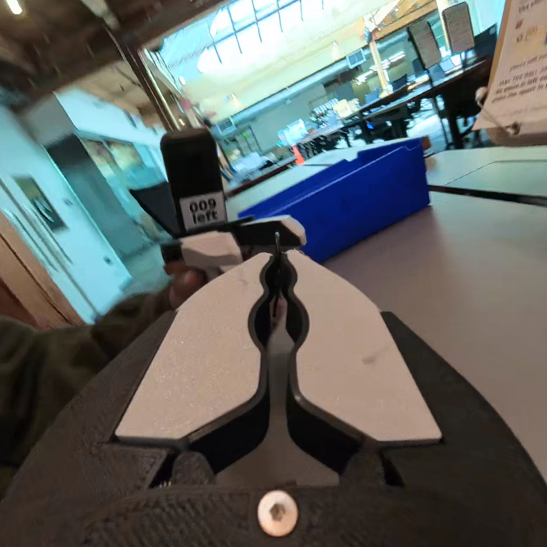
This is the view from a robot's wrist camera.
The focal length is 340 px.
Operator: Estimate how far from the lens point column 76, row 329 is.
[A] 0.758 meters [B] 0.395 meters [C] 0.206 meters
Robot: B
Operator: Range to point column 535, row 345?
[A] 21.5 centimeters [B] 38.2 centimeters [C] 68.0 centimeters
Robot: A
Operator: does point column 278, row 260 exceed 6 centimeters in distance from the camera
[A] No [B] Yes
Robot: B
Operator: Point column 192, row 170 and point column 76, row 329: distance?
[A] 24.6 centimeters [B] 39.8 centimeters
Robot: A
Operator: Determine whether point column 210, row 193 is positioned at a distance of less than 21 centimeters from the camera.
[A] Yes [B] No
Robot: B
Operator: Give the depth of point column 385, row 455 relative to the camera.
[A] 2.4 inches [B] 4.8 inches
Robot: A
